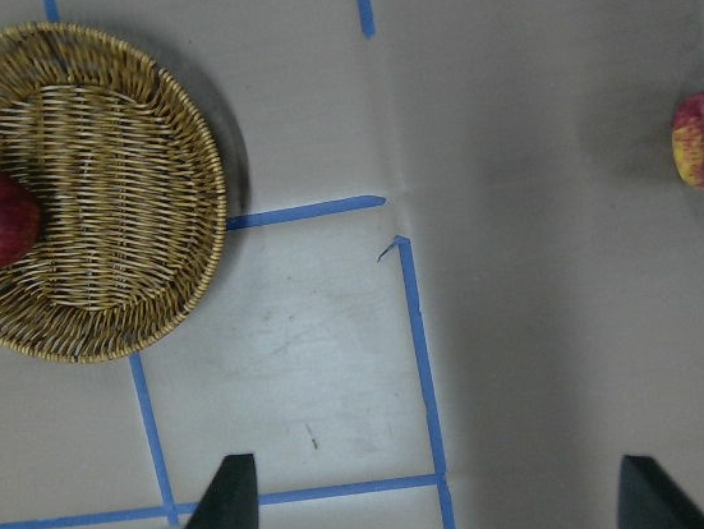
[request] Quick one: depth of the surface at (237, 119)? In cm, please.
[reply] 46.5cm
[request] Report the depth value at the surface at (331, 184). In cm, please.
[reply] 46.4cm
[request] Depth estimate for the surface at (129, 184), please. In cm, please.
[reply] 47.5cm
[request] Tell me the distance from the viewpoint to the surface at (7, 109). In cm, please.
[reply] 47.1cm
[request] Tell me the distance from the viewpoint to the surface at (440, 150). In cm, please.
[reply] 45.2cm
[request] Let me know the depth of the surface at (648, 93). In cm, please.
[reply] 43.0cm
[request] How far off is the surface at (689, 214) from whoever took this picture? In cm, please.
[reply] 43.7cm
